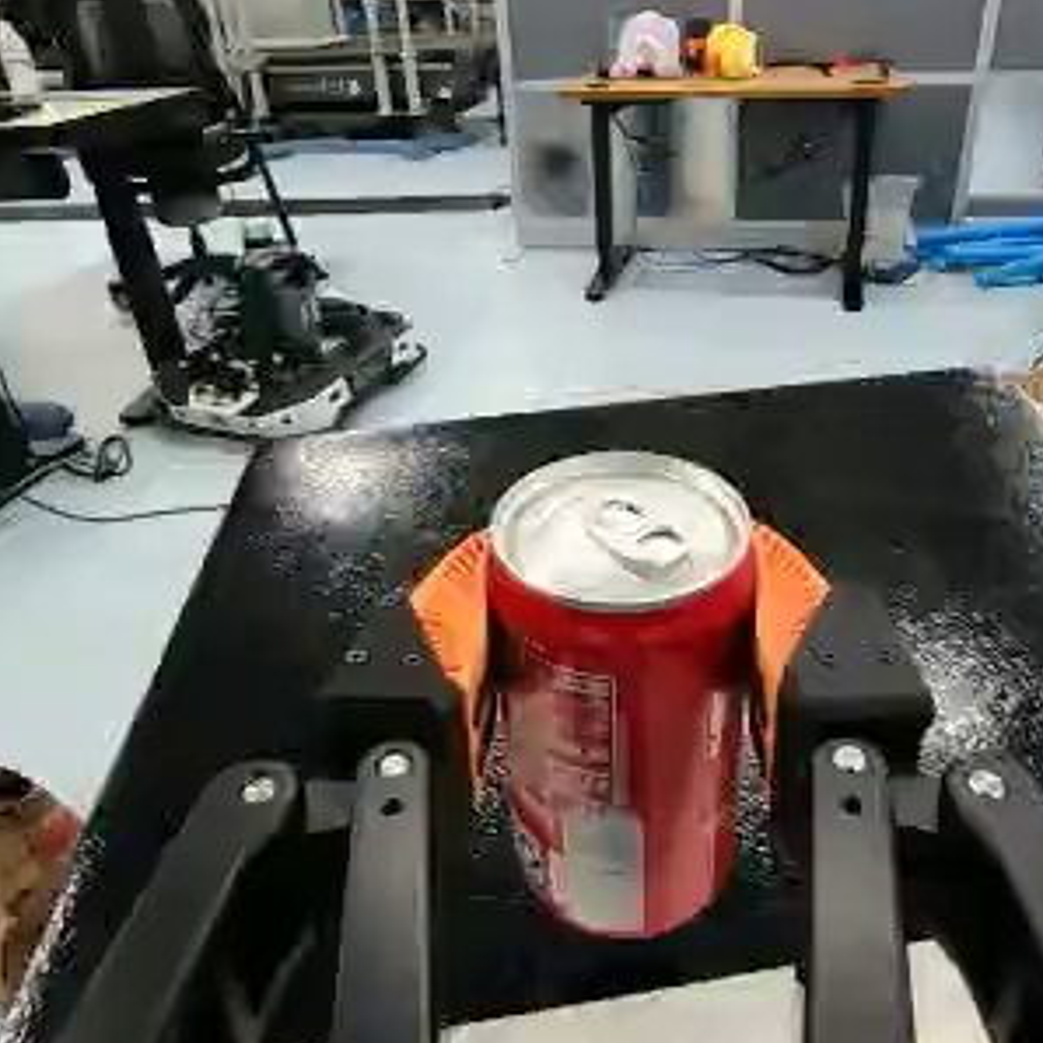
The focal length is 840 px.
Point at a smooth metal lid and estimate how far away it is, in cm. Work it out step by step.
Position in the image: (617, 533)
Edges: (491, 532), (750, 532)
Size in pixels = 750 - 491 = 259 px
Real size: about 5.6 cm
Depth = focal length * real size / size in pixels = 840 * 5.6 / 259 = 18.2 cm
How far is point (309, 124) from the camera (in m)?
5.45
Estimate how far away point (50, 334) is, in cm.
285.2
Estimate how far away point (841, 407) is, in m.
0.51
